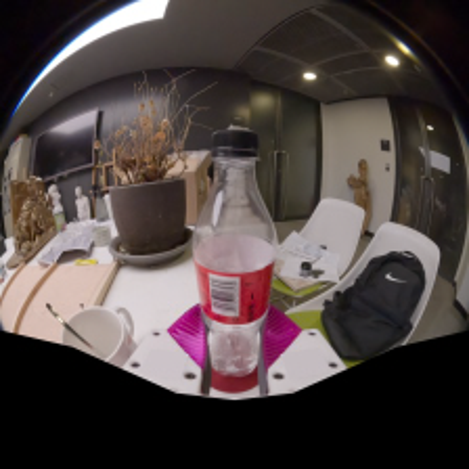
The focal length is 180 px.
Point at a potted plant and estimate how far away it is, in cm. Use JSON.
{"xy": [147, 202], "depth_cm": 37.9}
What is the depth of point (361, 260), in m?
0.661
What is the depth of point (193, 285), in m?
0.352
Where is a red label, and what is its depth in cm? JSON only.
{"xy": [227, 298], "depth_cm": 10.0}
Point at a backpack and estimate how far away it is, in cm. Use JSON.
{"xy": [363, 321], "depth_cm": 43.2}
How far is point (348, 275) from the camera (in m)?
0.686
